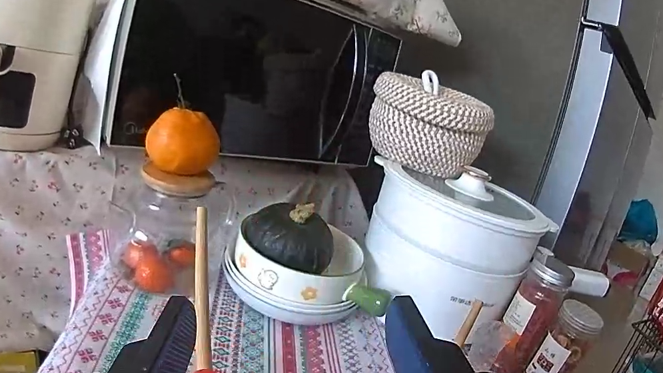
If the white cooker seen at (x=447, y=244) is struck on the side facing away from the dark squash seen at (x=284, y=232), which way does it get knocked from the camera's view, right or left? -> Left.
Is the x-value of the white cooker seen at (x=447, y=244) larger than that of the dark squash seen at (x=284, y=232) in the image? -> Yes.
